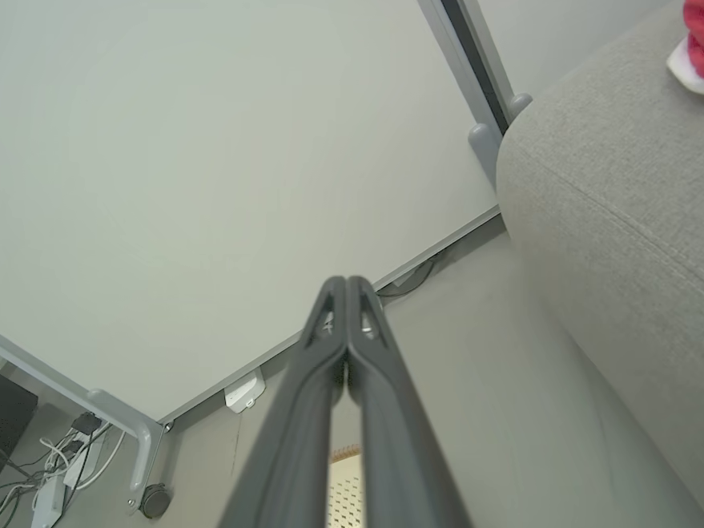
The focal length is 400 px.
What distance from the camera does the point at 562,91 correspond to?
14.43 inches

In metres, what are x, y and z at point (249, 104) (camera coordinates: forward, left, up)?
(0.595, 0.157, 0.242)

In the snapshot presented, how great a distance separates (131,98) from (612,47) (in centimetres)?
60.7

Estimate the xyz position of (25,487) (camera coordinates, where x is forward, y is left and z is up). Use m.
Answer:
(1.248, 1.102, -0.753)

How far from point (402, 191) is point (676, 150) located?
488 mm

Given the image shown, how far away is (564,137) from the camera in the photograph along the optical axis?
1.067ft

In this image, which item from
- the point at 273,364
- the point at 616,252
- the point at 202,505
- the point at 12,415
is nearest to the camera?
the point at 616,252

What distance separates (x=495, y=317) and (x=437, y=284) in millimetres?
169

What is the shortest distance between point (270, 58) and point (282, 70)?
23mm

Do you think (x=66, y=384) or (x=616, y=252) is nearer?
(x=616, y=252)

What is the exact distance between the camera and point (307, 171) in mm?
661

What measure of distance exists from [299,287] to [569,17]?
2.114ft

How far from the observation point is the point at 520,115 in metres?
0.412

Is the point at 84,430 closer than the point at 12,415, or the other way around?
the point at 84,430

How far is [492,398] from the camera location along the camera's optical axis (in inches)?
22.53

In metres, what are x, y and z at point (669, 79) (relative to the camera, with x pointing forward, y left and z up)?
(0.270, -0.225, 0.131)

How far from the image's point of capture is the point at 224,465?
79.7 centimetres

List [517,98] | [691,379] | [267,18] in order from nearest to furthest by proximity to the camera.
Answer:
[691,379], [267,18], [517,98]

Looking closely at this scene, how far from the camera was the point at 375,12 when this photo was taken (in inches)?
21.91

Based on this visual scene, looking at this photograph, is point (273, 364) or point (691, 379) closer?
point (691, 379)

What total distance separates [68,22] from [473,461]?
80.8cm

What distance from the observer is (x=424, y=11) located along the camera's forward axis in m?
0.565

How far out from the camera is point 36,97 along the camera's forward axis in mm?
547
